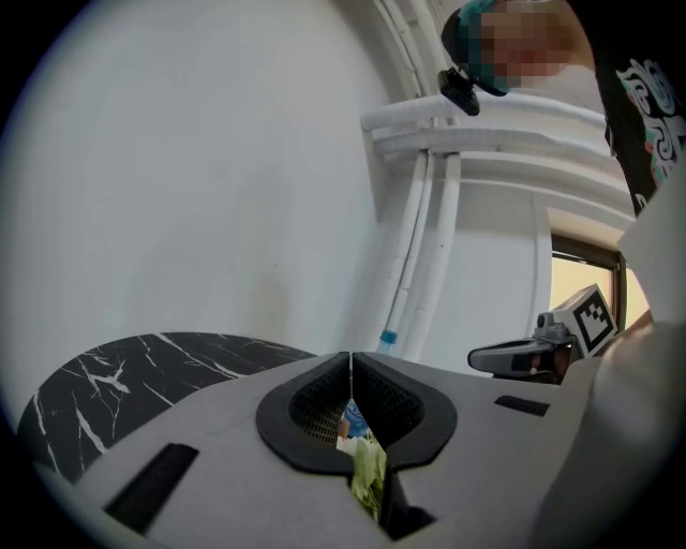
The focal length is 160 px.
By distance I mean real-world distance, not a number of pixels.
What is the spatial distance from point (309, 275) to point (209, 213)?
45.5 centimetres

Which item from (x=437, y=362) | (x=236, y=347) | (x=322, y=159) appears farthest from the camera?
(x=437, y=362)

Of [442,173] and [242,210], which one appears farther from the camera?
[442,173]

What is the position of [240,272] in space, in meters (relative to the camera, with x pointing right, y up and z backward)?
(-0.347, 0.002, -0.483)

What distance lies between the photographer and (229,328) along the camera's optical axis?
47.2 centimetres

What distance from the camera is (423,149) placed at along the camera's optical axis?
2.629 feet

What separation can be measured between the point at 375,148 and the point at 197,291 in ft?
4.020

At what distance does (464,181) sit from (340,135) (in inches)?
33.43

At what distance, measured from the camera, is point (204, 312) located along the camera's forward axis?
0.400m

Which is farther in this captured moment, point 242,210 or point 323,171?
point 323,171

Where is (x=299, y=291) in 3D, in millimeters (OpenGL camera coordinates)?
(-202, -78, -697)

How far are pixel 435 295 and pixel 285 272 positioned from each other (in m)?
0.637

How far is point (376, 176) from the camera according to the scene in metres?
0.991

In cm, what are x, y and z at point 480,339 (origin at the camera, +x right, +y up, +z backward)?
(68.4, -33.3, -64.4)

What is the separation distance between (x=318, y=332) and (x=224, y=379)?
598 millimetres

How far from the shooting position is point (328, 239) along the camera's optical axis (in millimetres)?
773

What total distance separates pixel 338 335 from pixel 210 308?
0.750 metres

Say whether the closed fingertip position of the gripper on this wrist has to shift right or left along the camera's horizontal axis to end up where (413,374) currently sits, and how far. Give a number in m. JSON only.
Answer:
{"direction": "right", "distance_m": 0.028}

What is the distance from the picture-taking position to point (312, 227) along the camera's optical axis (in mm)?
682

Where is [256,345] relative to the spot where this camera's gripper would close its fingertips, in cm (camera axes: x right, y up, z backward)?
(-30.9, -19.3, -37.4)

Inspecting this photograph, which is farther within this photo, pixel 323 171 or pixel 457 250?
pixel 457 250

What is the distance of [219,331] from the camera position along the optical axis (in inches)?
17.49

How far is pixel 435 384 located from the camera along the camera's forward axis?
0.061 meters

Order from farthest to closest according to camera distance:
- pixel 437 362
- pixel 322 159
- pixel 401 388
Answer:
pixel 437 362 > pixel 322 159 > pixel 401 388

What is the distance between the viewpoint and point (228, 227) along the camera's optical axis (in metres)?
0.423

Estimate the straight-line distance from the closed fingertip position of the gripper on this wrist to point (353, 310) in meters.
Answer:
0.928

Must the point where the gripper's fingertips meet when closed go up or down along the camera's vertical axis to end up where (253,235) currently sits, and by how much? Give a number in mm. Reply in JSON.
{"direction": "up", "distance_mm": 182}
